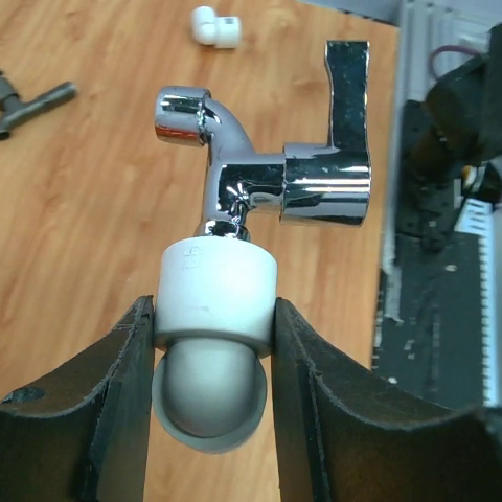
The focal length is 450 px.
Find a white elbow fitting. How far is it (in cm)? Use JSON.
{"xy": [215, 300], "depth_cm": 12.4}
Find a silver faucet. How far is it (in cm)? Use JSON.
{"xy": [307, 183], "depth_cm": 14.9}
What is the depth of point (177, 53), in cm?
58.6
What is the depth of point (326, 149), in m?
0.154
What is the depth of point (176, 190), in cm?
50.6
